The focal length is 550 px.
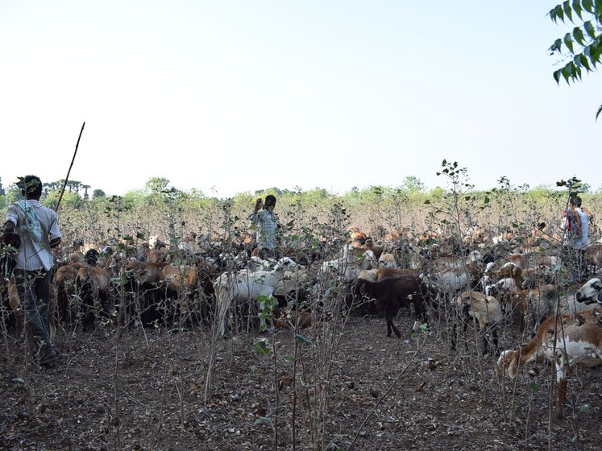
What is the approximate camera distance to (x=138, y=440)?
4266 mm

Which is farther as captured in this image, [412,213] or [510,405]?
[412,213]

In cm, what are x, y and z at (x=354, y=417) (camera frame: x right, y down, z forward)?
(48, 169, 485)

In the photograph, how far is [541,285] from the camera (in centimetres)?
686

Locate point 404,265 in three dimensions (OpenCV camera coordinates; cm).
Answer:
(197, 75, 1041)

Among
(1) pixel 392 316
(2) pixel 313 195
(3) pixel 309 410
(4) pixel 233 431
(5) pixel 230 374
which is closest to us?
(3) pixel 309 410

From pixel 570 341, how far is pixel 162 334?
484cm

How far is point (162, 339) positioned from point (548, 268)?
4493mm

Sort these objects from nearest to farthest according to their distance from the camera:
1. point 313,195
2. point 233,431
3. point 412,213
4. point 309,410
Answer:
point 309,410, point 233,431, point 412,213, point 313,195

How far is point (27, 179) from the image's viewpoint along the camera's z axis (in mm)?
5577

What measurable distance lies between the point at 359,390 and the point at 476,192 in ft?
9.42

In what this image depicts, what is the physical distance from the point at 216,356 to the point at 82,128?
256 centimetres

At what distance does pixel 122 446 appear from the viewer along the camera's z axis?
4177 millimetres

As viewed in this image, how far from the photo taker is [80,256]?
998 centimetres

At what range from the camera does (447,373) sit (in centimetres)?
568

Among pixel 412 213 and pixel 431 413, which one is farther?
pixel 412 213

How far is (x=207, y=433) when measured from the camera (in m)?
4.48

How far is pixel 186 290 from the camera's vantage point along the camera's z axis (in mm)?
5026

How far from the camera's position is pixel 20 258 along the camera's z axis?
5.45 m

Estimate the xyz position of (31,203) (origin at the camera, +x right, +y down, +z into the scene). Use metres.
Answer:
(-2.77, -0.23, 5.69)

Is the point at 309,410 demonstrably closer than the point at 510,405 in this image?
Yes

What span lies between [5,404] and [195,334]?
1763 mm

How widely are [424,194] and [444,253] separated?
62.9ft
